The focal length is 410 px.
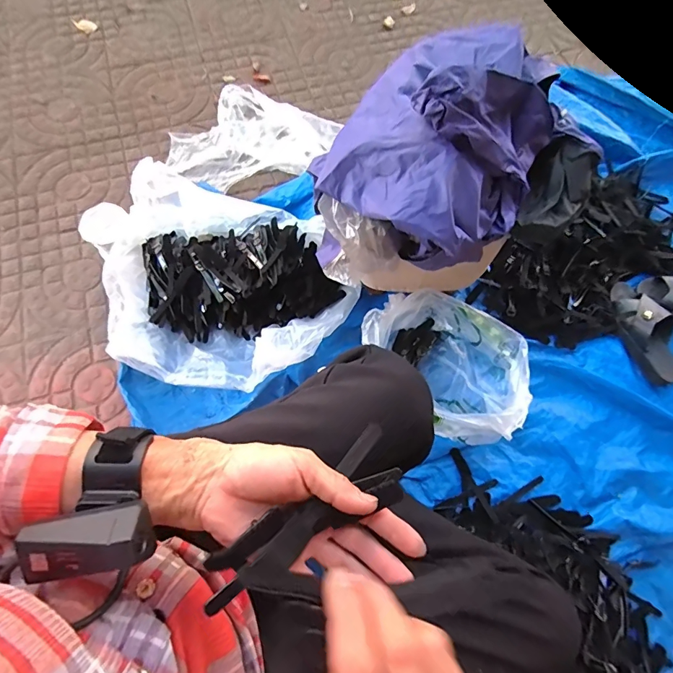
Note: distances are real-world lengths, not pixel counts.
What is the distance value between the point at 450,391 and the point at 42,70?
4.294 ft

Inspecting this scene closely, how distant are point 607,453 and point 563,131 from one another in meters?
0.587

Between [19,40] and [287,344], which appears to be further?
[19,40]

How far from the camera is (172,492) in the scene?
266mm

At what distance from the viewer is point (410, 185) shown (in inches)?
21.60

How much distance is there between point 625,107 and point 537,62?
763mm

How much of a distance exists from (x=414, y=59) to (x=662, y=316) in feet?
2.229

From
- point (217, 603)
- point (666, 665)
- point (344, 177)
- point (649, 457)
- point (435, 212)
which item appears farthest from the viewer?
point (649, 457)

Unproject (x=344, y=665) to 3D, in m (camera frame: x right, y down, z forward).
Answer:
(0.004, 0.140, 0.177)

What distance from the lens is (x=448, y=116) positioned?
0.514m

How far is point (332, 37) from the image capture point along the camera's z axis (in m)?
1.228

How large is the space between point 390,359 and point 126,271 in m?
0.607

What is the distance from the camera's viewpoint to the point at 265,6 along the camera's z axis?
4.133 feet

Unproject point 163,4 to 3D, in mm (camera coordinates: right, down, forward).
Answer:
(-526, -1010, 1262)

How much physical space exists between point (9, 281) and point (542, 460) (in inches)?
45.26

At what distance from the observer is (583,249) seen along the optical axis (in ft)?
2.880

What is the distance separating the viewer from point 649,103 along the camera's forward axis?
3.758 feet

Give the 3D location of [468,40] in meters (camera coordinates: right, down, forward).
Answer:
(0.193, -0.434, 0.609)

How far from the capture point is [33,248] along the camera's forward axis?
0.914 metres

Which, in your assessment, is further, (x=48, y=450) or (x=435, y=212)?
(x=435, y=212)

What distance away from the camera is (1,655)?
163 mm

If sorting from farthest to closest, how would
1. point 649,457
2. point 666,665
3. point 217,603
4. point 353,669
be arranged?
1. point 649,457
2. point 666,665
3. point 217,603
4. point 353,669

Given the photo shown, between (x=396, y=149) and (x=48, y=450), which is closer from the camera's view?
(x=48, y=450)
